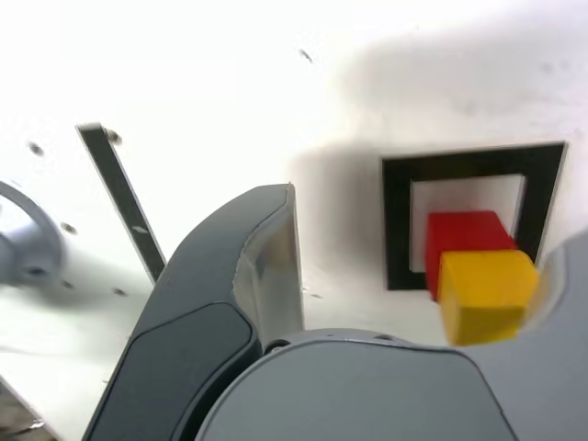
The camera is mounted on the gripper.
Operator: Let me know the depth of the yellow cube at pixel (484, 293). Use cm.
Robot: 16.7 cm
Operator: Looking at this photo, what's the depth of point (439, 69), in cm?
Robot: 18.0 cm
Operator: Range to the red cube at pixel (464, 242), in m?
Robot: 0.198 m
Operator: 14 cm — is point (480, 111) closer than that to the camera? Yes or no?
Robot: no
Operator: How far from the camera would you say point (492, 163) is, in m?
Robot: 0.202 m
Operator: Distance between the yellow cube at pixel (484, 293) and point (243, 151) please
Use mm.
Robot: 153 mm
